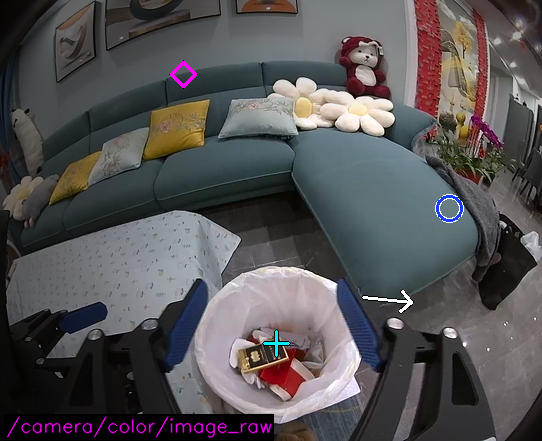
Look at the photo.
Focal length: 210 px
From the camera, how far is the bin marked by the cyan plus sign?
The range from the camera to the bin marked by the cyan plus sign is 37.7 centimetres.
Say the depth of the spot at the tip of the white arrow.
Judging by eye, the spot at the tip of the white arrow is 73.3 centimetres from the camera.
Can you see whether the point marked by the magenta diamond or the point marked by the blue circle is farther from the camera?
Of the pair the point marked by the magenta diamond and the point marked by the blue circle, the one farther out is the point marked by the magenta diamond.
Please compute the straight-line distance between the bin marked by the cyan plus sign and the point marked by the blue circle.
A straight line from the bin marked by the cyan plus sign to the point marked by the blue circle would be 71.1 centimetres long.
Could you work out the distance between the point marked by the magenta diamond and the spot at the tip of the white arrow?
Measured in 3D, the distance from the point marked by the magenta diamond to the spot at the tip of the white arrow is 192.2 centimetres.
